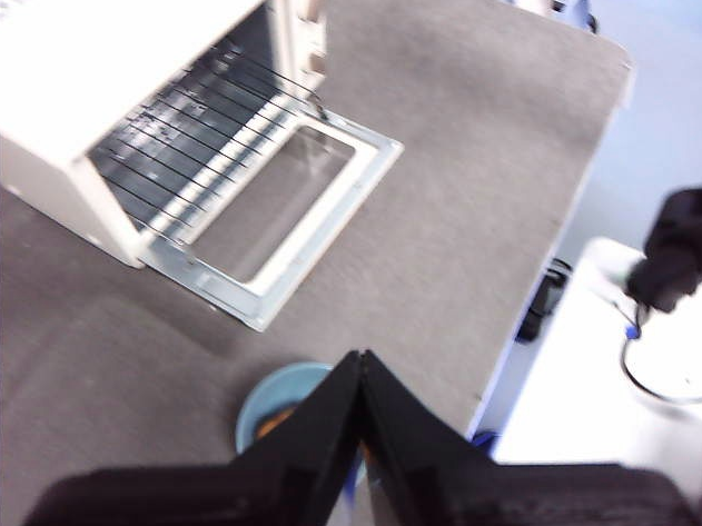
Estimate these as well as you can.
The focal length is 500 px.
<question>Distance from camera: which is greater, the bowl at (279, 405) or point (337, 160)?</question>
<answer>Point (337, 160)</answer>
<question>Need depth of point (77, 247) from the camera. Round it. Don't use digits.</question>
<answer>Twenty-three inches</answer>
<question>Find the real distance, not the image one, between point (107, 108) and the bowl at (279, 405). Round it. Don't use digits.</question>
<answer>Twelve inches</answer>
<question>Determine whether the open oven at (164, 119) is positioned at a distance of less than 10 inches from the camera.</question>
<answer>No</answer>
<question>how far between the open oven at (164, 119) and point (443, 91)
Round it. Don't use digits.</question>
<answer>Fifteen inches</answer>
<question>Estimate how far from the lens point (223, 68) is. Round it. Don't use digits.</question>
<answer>Twenty-seven inches</answer>
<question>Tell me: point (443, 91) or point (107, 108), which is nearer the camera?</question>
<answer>Point (107, 108)</answer>
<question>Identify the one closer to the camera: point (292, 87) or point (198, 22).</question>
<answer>Point (198, 22)</answer>
